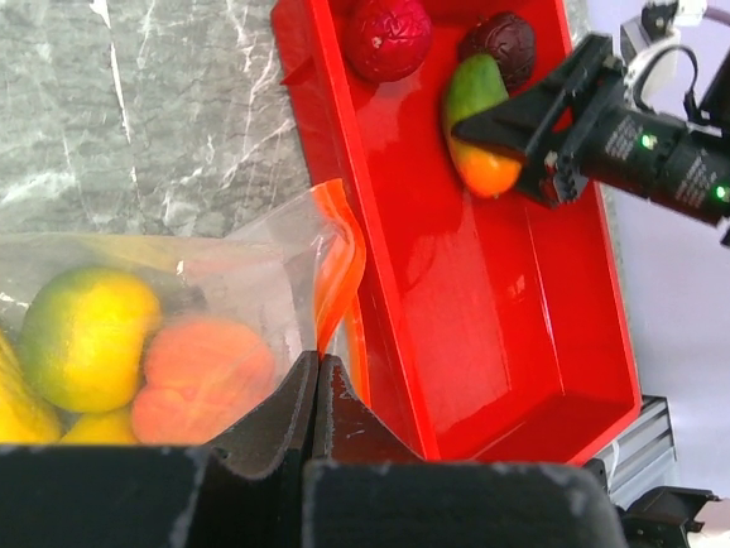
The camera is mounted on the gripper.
Question: What's the yellow-green fruit at pixel [90, 318]'s width (centimeters)? Return JSON.
Answer: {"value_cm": 6.2}

Question: How far does the yellow-green fruit at pixel [90, 318] lie from the point of view of this shot (centimeters)? Return JSON.
Answer: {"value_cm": 24.6}

Question: Distance of the tray from the lens (centimeters)? Return JSON.
Answer: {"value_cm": 49.0}

